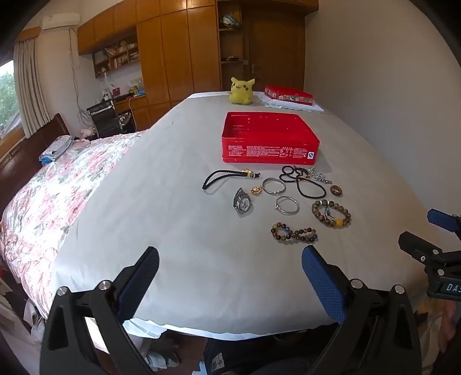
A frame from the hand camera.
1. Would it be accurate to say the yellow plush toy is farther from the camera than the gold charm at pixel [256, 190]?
yes
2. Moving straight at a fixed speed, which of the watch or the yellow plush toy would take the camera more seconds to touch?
the yellow plush toy
